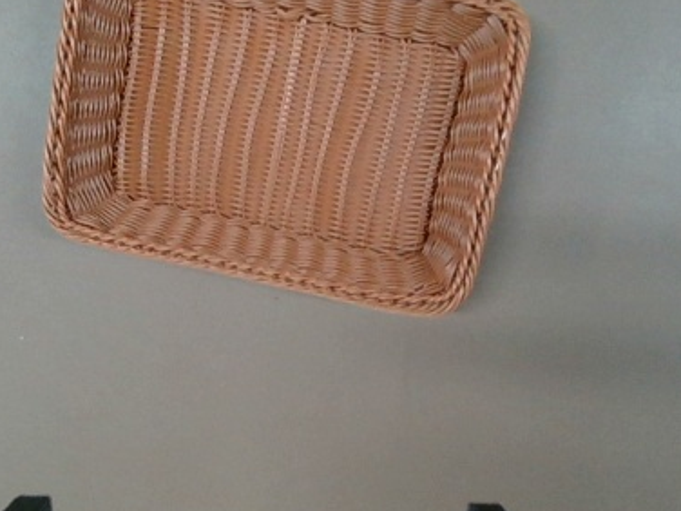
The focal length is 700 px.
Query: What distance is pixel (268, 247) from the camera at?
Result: Around 58.0 centimetres
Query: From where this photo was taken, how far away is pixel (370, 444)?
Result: Around 63.3 centimetres
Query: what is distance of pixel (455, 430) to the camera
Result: Around 63.0 centimetres
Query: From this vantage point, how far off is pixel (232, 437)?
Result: Around 63.3 centimetres
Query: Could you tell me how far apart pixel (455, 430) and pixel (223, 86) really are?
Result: Around 36.1 centimetres
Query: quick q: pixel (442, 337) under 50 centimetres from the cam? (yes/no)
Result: No
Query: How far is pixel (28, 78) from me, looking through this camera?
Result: Around 58.4 centimetres
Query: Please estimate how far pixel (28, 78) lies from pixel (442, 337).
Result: Around 41.9 centimetres
